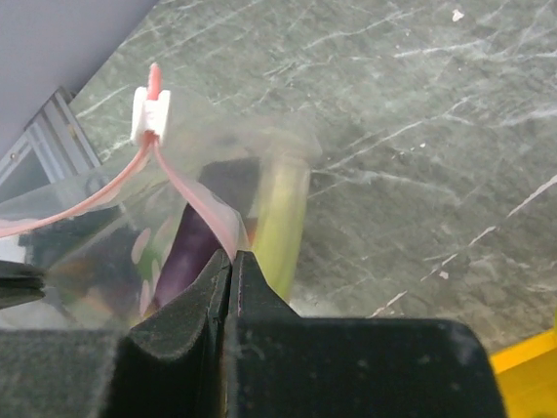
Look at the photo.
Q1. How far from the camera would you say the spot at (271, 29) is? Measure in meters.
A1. The camera is 0.510 meters from the spot at (271, 29).

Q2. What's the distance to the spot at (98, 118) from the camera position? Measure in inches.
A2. The depth is 23.6 inches.

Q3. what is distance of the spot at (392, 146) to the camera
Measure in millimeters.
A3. Close to 440 millimeters.

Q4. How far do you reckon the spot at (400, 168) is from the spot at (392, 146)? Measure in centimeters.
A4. Around 2.5 centimeters.

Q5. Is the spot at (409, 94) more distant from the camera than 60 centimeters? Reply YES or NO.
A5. NO

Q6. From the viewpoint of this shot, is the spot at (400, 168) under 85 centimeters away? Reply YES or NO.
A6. YES

